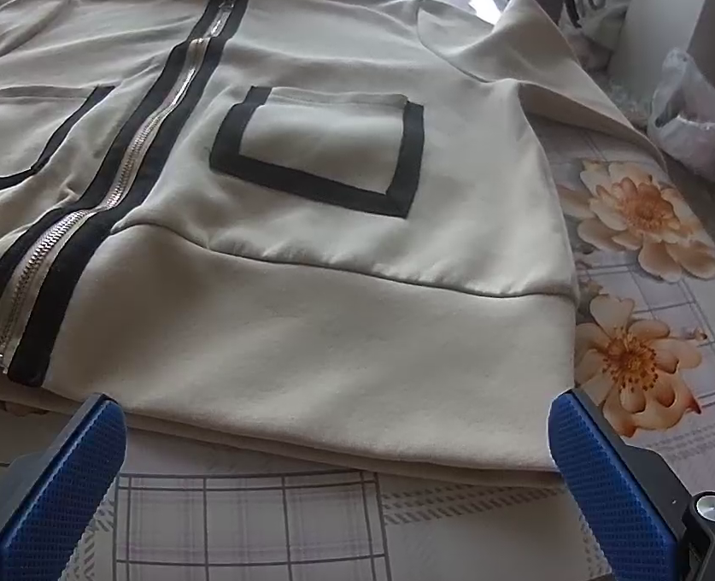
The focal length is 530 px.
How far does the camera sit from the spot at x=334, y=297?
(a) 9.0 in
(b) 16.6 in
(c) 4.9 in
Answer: (a) 9.0 in
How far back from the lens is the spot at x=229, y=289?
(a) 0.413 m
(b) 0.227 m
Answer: (b) 0.227 m
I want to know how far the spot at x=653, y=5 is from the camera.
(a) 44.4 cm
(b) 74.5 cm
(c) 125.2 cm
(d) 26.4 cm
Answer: (c) 125.2 cm
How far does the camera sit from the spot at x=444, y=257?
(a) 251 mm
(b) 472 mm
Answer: (a) 251 mm
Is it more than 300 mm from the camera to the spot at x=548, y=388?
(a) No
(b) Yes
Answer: (a) No
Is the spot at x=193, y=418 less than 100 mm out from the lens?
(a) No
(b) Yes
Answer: (a) No
